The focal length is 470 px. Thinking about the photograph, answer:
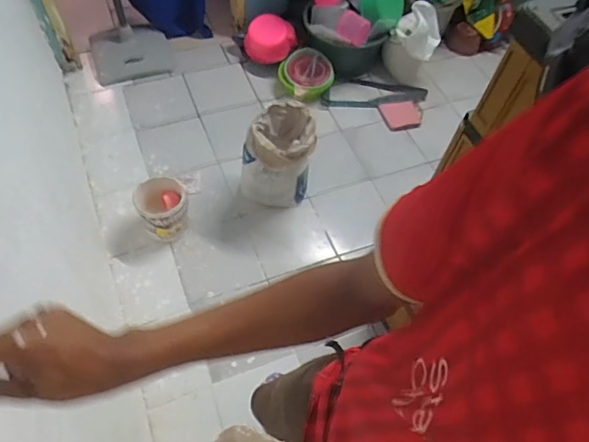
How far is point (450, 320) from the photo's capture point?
0.350 metres

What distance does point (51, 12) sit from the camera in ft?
6.565

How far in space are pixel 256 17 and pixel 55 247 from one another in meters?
1.412

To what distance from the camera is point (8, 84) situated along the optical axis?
179.2 centimetres

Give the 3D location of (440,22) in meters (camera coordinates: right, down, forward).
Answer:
(0.707, -0.964, 2.293)

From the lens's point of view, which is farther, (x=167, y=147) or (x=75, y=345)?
(x=167, y=147)

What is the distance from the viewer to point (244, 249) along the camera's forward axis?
6.070 ft

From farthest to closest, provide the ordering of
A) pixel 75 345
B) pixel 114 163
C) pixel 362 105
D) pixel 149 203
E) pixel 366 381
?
pixel 362 105
pixel 114 163
pixel 149 203
pixel 366 381
pixel 75 345

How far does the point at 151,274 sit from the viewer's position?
166.2 cm

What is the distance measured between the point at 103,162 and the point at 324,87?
1.094 m

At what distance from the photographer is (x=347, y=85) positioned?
235.4 cm

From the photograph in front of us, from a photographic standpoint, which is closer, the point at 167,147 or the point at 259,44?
the point at 167,147

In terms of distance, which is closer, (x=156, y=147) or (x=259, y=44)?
(x=156, y=147)

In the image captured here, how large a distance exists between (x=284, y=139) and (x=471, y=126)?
861 millimetres

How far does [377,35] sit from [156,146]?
3.759 ft

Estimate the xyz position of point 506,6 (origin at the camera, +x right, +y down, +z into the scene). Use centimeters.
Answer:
(110.5, -111.7, 246.8)

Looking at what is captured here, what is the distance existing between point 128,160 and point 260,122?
717 mm

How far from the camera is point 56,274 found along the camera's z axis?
1.598 meters

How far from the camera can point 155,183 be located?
1737 mm

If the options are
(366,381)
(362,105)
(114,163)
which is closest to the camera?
(366,381)

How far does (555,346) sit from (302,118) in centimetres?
149.0

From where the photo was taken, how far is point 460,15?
2.532m

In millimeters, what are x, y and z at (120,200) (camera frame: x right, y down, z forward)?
(-686, -83, 1859)
